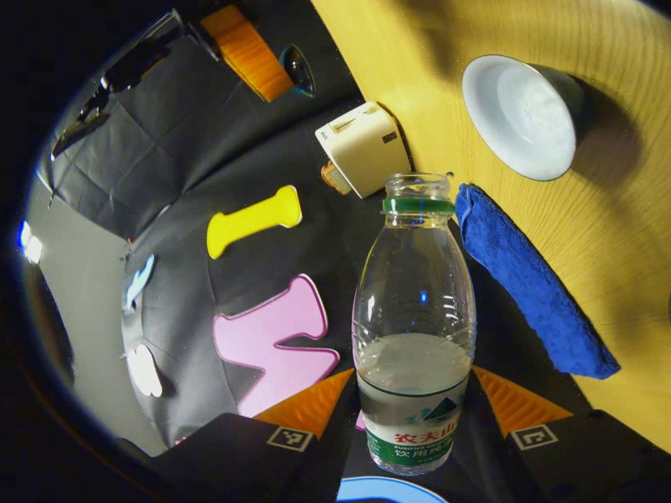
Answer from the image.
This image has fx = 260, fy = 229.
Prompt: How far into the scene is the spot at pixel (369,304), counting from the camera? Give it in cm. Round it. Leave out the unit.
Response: 11

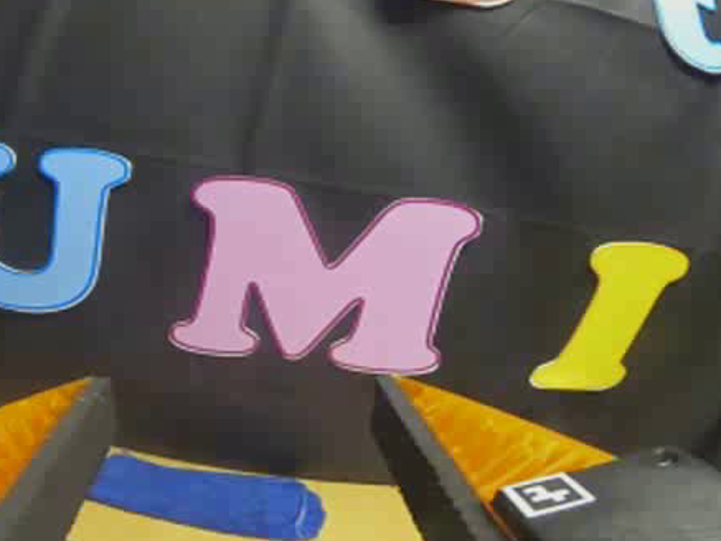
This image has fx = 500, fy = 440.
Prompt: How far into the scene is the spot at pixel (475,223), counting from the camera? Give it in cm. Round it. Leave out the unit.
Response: 65

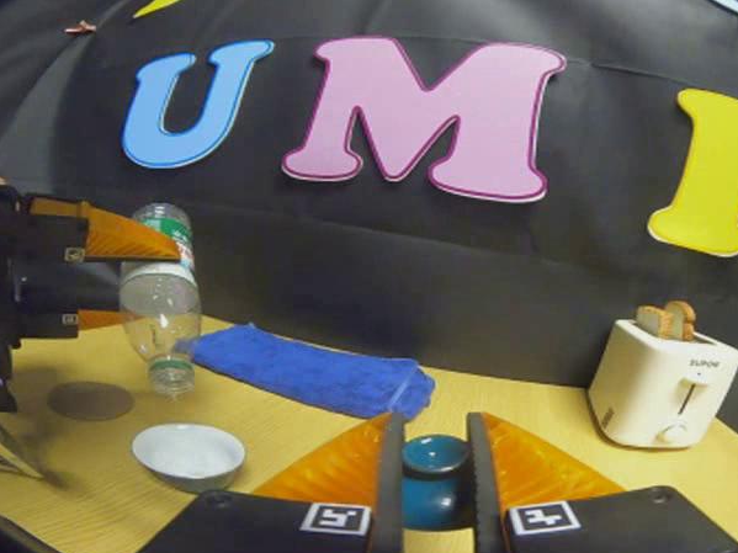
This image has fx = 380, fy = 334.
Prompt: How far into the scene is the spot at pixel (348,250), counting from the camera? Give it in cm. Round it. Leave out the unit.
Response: 53

